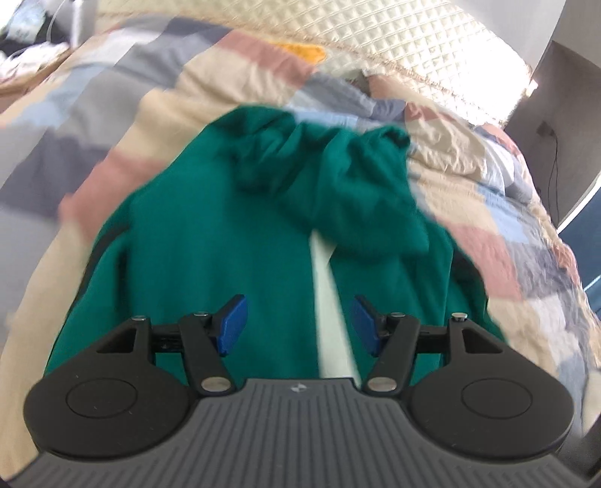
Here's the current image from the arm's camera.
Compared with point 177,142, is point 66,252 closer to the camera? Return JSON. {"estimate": true}
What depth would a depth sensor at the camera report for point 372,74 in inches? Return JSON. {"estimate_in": 33.9}
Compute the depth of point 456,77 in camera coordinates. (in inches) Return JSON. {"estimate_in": 35.1}
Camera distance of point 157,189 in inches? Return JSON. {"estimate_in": 10.4}
